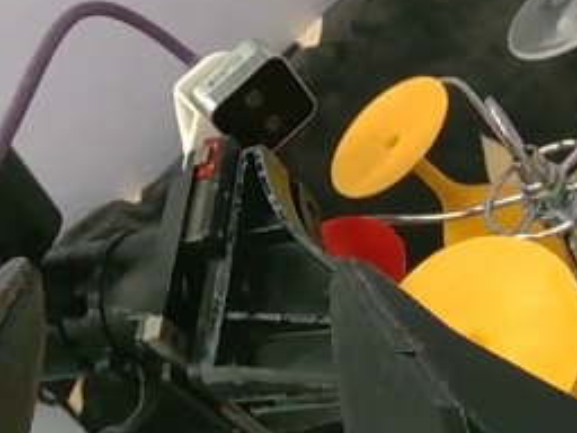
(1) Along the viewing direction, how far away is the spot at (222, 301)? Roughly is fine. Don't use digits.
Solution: three hundred seventeen millimetres
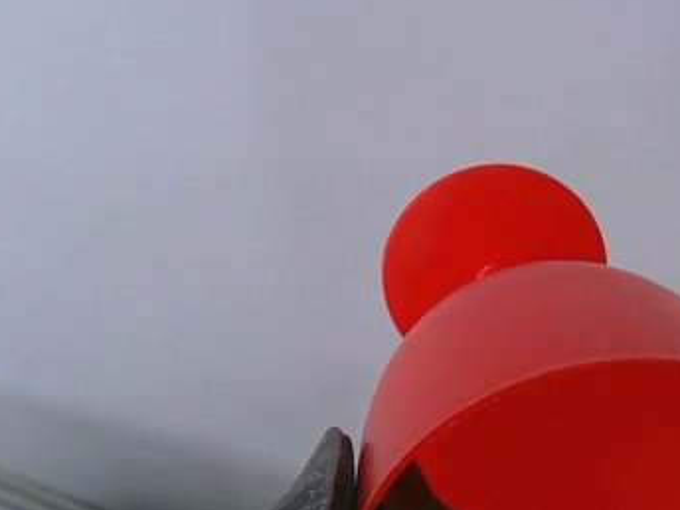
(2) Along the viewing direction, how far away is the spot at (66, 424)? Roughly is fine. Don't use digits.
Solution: eight hundred twenty-six millimetres
